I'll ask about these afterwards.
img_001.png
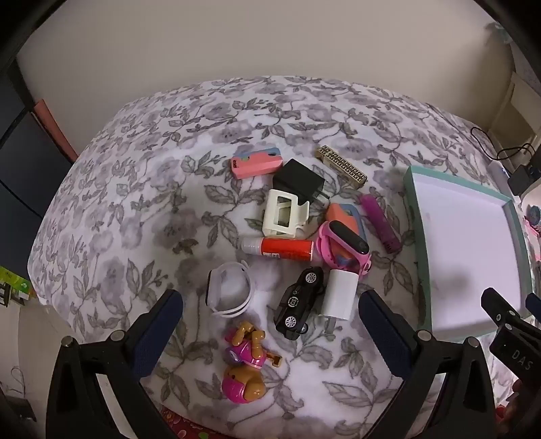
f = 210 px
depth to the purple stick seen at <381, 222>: 0.225 m.
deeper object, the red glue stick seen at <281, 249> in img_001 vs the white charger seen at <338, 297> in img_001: The red glue stick.
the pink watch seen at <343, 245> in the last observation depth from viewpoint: 0.182 m.
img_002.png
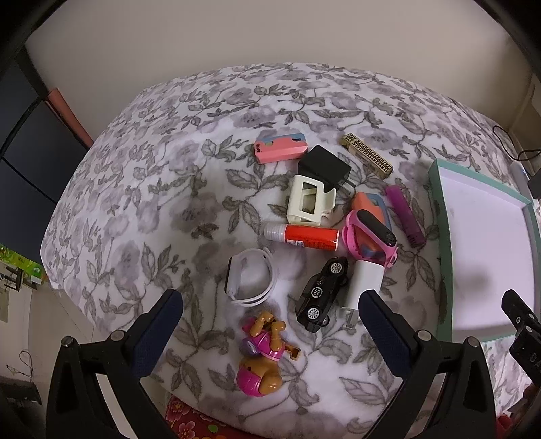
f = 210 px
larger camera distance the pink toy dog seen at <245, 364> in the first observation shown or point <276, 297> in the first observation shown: Point <276, 297> in the first observation shown.
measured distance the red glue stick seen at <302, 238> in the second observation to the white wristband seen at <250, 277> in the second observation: 0.068 m.
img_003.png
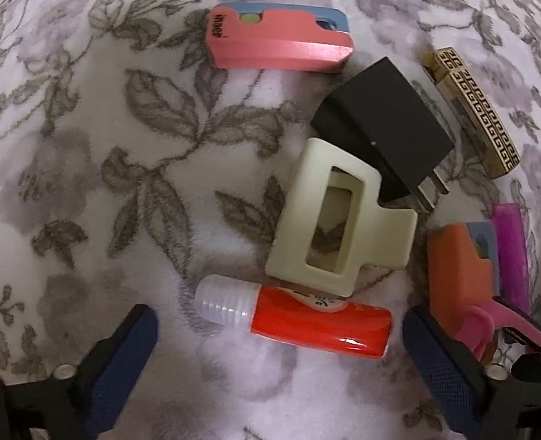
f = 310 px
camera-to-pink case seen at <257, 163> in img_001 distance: 0.270 m.
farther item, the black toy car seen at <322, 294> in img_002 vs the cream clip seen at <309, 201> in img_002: The cream clip.
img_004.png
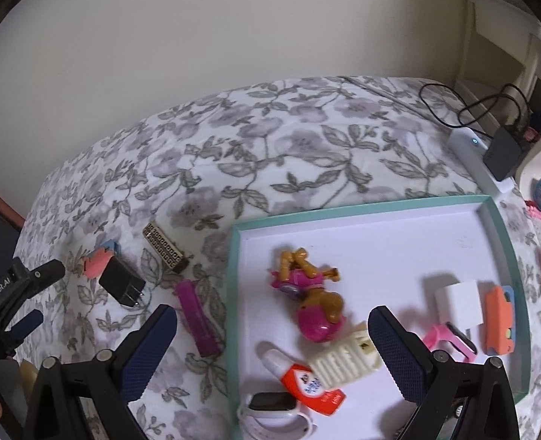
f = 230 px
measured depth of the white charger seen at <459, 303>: 0.136 m.
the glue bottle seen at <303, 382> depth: 0.143 m.
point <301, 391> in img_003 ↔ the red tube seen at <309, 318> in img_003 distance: 0.044 m.
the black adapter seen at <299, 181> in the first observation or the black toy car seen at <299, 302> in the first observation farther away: The black adapter.
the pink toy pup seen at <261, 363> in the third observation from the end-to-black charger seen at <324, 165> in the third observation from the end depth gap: 0.070 m.
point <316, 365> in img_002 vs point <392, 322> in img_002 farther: Point <316, 365> in img_002.
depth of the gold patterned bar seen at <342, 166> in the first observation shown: 0.262 m.
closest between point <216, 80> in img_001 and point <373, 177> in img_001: Point <373, 177> in img_001.
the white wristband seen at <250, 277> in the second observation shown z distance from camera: 0.215 m.
